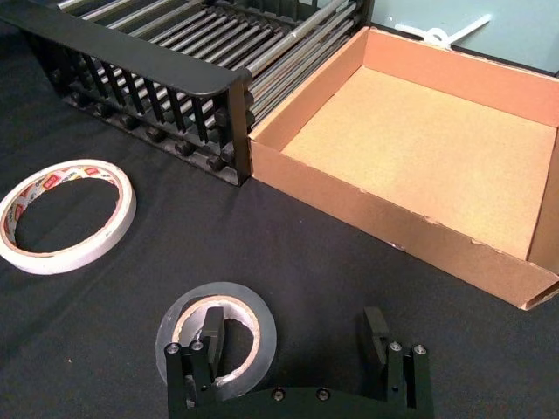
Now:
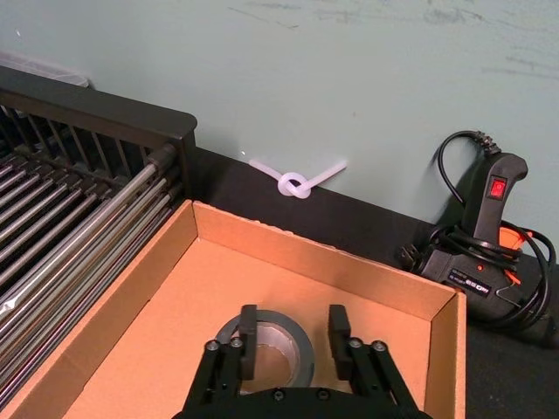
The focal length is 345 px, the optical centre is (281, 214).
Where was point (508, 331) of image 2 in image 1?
out of view
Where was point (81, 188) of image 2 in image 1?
[270, 29]
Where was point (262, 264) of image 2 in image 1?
[414, 86]
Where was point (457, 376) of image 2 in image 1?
out of view
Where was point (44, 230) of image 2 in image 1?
[249, 51]
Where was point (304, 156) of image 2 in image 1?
[450, 15]
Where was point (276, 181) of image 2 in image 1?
[421, 37]
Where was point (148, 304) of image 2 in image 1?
[333, 97]
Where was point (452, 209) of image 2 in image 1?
out of view
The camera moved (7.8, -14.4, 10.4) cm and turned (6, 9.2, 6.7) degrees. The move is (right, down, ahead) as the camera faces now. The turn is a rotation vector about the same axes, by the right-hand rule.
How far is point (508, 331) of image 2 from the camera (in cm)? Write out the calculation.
Match in image 1: out of view, so can't triangulate
Depth by eye ≈ 22.2 cm
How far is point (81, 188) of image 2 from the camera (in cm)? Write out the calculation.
Match in image 1: (270, 29)
Lens distortion: small
Without the rotation = (270, 29) rotated by (-6, -9.2, -6.7) degrees = (197, 75)
Shift in x = 197 - 81 = 116 px
Pixels from centre = 197 - 281 = -84 px
Depth = (focal length · move right - pixels from centre · move ahead) / shift = (345 · 7.8 - (-84) · 10.4) / 116 = (2691 - (-873.6)) / 116 = 3564.6 / 116 = 30.7 cm
